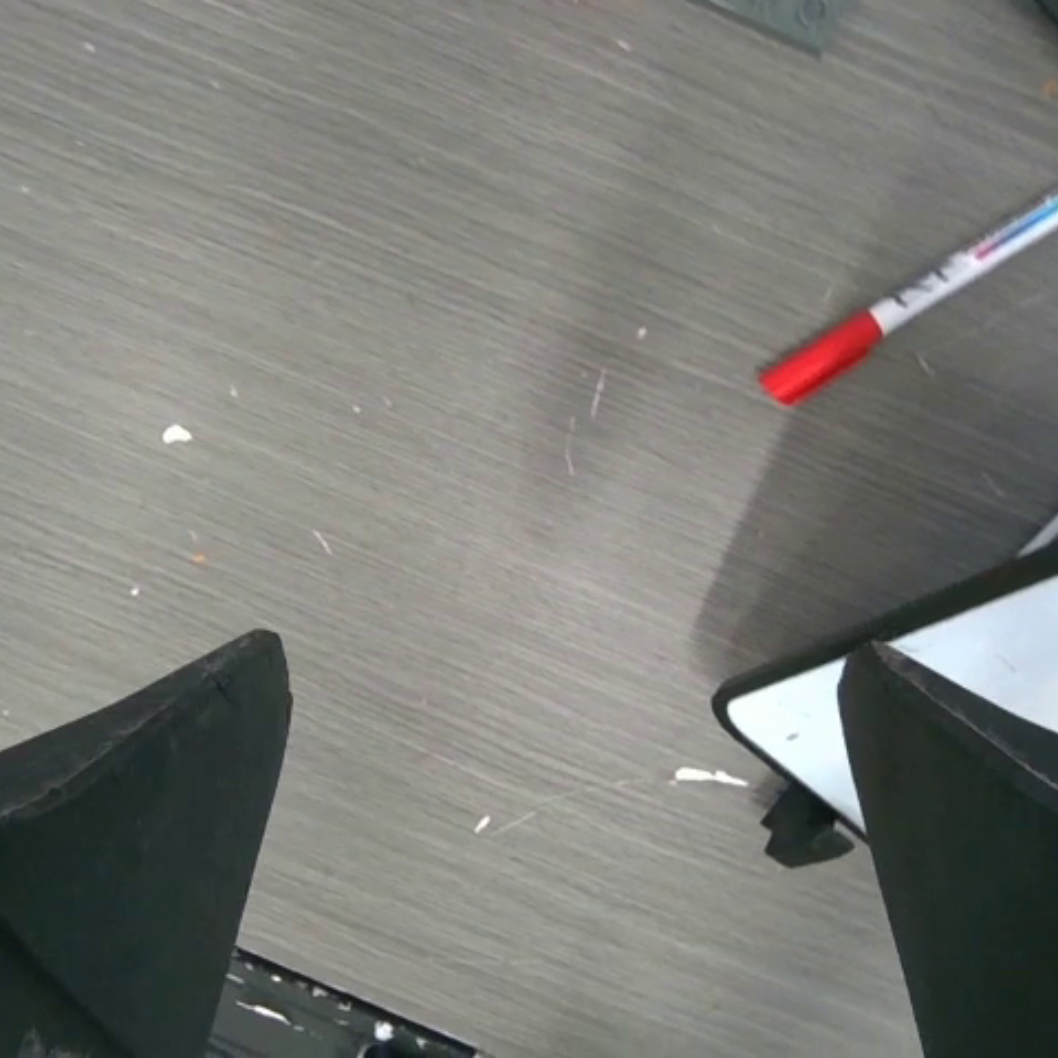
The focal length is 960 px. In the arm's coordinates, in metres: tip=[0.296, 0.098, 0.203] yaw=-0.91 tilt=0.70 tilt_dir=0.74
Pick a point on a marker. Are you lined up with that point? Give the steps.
Marker: at (836, 351)
Spot straight below the gripper: (604, 498)
Offset right in the image ~ 0.076 m
Offset up in the image ~ 0.051 m
Image right, in the arm's axes = (cos(yaw), sin(yaw)) = (cos(-0.91), sin(-0.91)) = (0.614, -0.790)
Image up, in the arm's axes = (-sin(yaw), cos(yaw)) = (0.790, 0.614)
Move = offset right * image right + offset up * image up = 0.076 * (0.614, -0.790) + 0.051 * (0.790, 0.614) = (0.087, -0.029) m
Goal = tip + move = (0.296, 0.098) + (0.087, -0.029) = (0.383, 0.069) m
Length of the move = sqrt(0.087**2 + (-0.029)**2) = 0.092 m
Lined up (within 0.02 m)? 0.092 >= 0.02, so no
